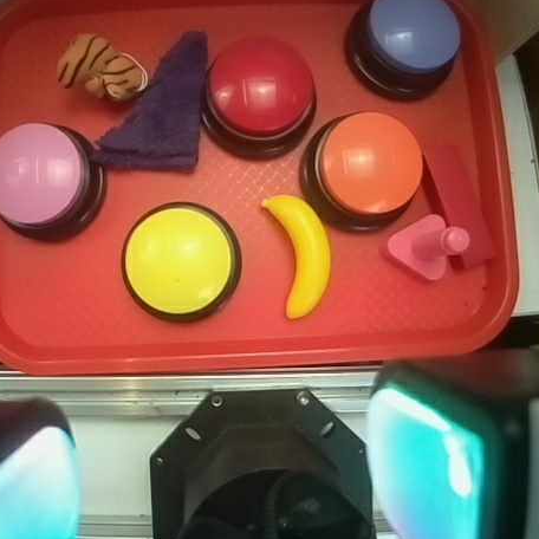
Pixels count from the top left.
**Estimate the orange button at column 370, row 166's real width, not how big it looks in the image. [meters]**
0.075 m or so.

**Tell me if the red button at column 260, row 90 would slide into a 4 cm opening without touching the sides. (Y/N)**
N.

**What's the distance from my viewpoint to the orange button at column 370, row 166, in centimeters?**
Approximately 26.2 cm.

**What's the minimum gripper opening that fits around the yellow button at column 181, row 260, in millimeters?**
80 mm wide.

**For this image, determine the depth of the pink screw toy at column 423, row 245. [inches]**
The pink screw toy at column 423, row 245 sits about 10.9 in away.

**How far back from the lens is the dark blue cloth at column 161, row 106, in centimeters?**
It's 27.8 cm away.

